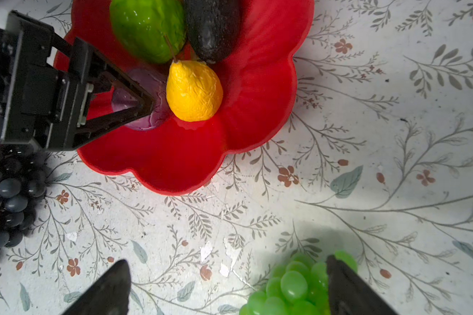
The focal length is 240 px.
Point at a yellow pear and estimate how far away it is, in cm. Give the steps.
Location: (194, 92)
Edge pixels: (187, 121), (200, 62)
Size in pixels = √((200 - 187)² + (121 - 62)²) = 60 px
True size ≈ 5.1 cm
Distance = focal length × true size / size in pixels = 240 × 5.1 / 60 = 20.4 cm
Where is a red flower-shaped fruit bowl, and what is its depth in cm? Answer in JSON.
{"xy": [265, 37], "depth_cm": 23.6}
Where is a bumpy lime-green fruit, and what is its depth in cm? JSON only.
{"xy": [146, 15], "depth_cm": 21.2}
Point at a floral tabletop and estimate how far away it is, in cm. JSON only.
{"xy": [421, 149], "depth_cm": 20.0}
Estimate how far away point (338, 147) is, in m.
0.217
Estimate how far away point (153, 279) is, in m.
0.241
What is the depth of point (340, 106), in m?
0.221
